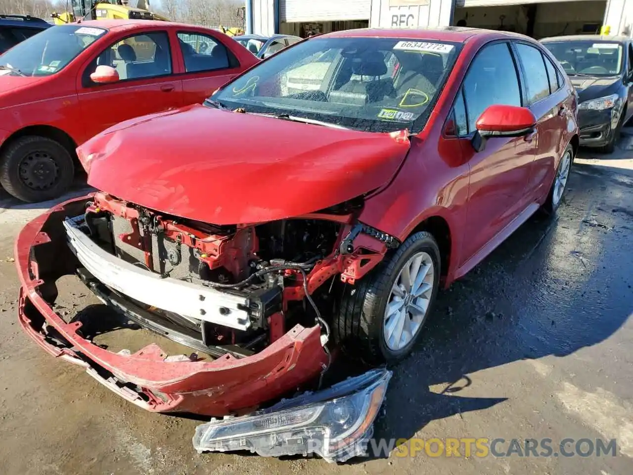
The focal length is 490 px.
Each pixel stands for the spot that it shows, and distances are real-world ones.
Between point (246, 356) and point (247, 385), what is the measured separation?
4.8 inches

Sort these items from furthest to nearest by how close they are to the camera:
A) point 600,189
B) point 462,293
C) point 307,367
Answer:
1. point 600,189
2. point 462,293
3. point 307,367

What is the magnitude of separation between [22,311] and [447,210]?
7.74 ft

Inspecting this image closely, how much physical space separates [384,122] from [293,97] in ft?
2.45

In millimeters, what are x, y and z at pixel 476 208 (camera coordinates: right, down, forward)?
(1007, -185, 3109)

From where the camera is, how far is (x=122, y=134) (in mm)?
2699

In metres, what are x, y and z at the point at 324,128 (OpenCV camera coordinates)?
(0.04, -0.60, 2.71)

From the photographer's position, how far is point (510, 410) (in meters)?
2.59

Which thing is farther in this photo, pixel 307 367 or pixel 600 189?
pixel 600 189

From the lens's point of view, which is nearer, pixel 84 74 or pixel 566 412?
pixel 566 412

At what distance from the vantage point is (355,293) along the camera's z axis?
245cm

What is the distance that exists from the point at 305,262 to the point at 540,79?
10.00 feet

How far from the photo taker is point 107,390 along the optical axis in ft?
8.63

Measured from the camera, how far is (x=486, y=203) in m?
3.24

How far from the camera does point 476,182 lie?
3016 mm

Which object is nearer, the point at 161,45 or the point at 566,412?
the point at 566,412

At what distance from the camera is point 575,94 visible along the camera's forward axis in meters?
5.08

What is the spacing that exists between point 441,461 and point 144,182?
6.12 ft

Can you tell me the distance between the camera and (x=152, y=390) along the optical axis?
2035 mm

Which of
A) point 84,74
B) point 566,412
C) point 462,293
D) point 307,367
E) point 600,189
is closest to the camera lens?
point 307,367

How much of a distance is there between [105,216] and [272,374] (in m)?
1.46

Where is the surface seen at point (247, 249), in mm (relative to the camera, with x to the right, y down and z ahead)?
(-315, 53, 2238)

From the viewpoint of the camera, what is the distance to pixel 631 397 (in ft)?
8.96
